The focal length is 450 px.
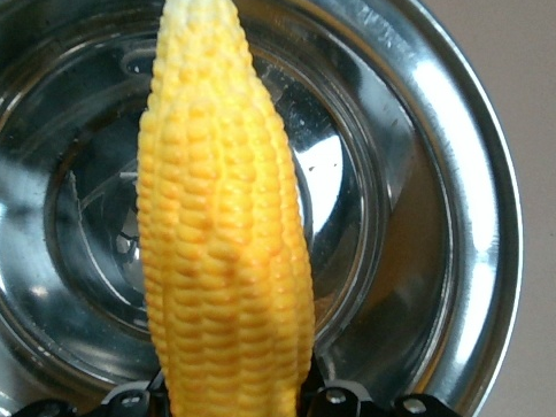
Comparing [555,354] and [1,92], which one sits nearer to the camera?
[1,92]

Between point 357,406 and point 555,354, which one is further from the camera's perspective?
point 555,354

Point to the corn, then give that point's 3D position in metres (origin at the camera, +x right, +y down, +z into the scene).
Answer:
(225, 230), at (-0.013, 0.005, 0.111)

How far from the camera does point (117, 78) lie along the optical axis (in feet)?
0.639

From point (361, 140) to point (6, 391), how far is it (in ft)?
0.609

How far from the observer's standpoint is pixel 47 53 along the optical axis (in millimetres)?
167

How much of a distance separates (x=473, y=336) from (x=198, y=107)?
4.76 inches

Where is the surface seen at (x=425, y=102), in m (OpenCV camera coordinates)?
(0.045, -0.033, 0.136)

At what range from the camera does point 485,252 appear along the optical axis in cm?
14.9

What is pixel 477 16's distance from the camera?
0.865ft

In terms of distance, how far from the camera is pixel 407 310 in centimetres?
17.4

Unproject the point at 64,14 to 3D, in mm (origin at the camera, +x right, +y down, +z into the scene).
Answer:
(-73, -67, 150)

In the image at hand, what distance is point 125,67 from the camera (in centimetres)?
19.1

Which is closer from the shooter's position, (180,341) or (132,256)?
(180,341)

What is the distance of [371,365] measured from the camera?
0.585 ft

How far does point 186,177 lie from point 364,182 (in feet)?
0.348

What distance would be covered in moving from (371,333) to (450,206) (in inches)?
2.62

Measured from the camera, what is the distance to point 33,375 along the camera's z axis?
0.200 meters
